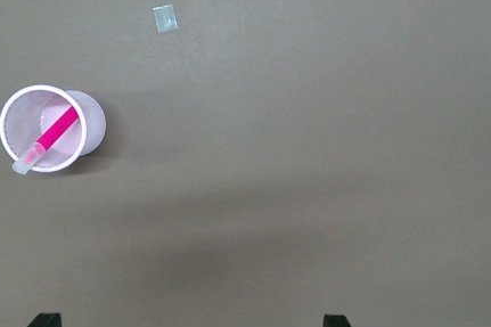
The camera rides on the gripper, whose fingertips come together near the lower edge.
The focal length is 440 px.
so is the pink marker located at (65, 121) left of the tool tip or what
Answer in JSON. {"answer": true}
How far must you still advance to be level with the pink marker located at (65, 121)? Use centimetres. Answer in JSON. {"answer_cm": 33.8}
